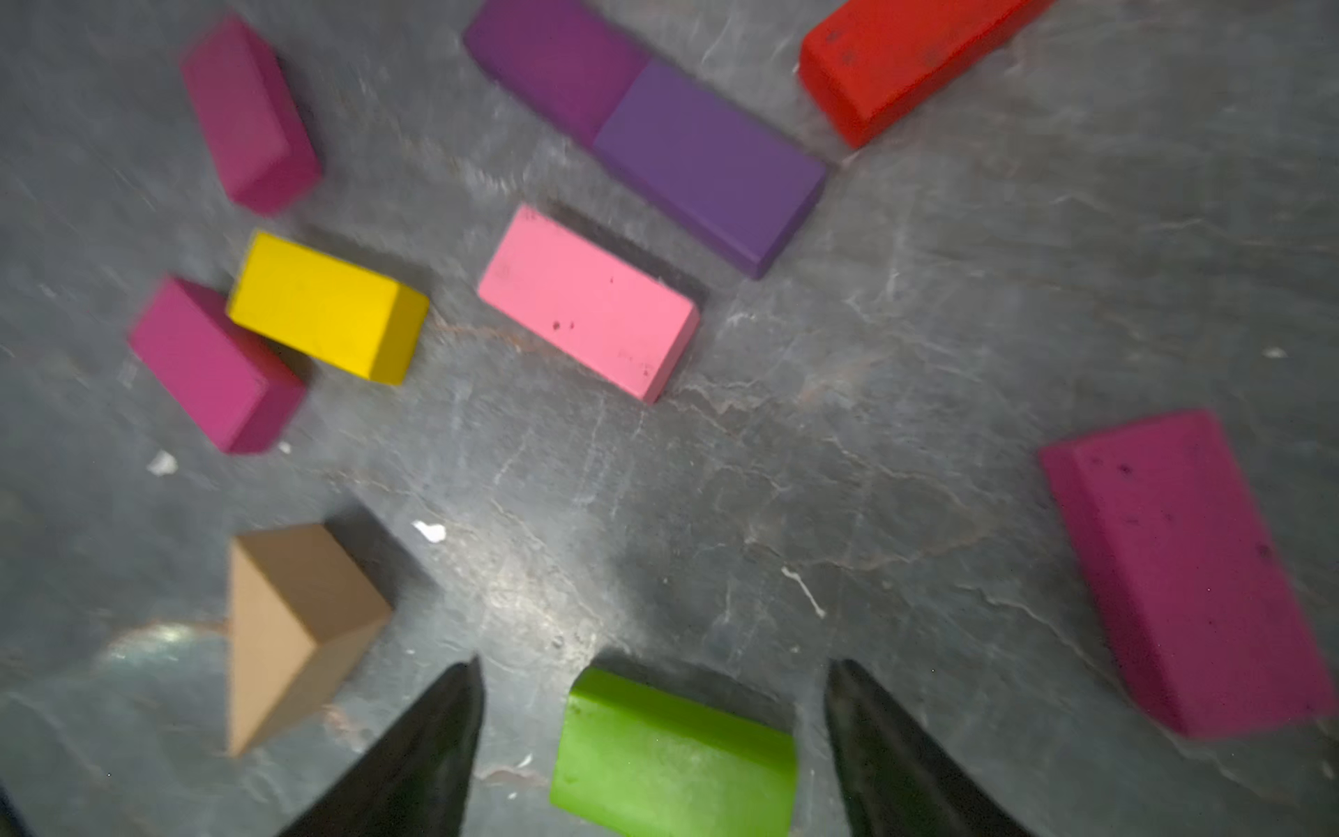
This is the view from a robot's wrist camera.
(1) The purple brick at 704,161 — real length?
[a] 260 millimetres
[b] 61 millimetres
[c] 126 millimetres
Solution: b
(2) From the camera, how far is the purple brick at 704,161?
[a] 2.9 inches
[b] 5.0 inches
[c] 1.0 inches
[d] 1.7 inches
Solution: b
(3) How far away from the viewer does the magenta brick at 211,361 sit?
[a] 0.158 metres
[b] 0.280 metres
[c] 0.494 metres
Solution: a
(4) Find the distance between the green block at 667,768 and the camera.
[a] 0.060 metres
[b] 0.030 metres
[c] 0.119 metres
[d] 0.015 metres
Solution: c
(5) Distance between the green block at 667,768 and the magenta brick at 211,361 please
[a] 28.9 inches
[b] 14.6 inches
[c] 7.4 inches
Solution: c
